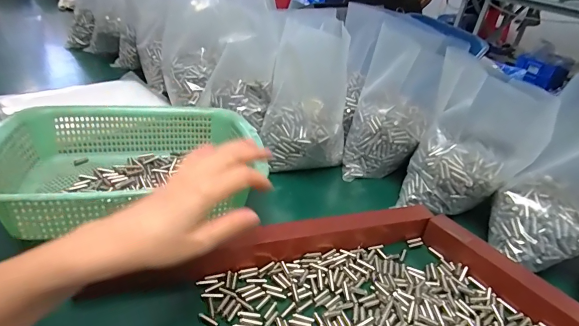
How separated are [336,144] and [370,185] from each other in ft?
0.278

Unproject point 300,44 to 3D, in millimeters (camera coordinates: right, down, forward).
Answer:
(17, -173, 537)

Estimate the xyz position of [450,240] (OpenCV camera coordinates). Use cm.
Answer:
(19.1, 9.3, 43.5)

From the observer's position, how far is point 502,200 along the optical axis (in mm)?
452

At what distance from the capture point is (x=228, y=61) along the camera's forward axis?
561mm

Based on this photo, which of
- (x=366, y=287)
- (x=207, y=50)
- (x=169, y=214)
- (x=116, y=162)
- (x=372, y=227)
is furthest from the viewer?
(x=207, y=50)

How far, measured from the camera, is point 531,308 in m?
0.377

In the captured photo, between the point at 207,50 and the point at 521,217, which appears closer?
the point at 521,217

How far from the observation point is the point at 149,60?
0.760m

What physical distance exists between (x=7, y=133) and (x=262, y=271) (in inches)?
13.03

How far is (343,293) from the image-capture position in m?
0.381

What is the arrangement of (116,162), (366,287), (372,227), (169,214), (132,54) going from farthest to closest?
1. (132,54)
2. (116,162)
3. (372,227)
4. (366,287)
5. (169,214)

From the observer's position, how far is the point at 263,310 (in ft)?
1.155

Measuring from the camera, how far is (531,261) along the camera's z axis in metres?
0.419

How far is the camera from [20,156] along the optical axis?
0.442 metres

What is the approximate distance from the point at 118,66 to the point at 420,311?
2.687 ft

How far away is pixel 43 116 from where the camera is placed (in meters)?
0.483

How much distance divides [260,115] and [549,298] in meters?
0.438

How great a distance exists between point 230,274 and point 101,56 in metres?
0.755

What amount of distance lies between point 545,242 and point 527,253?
22 millimetres

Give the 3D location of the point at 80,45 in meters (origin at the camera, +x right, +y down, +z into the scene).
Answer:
(-0.527, -0.297, 0.925)

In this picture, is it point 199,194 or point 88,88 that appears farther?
point 88,88

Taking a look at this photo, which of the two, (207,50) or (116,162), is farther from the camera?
(207,50)
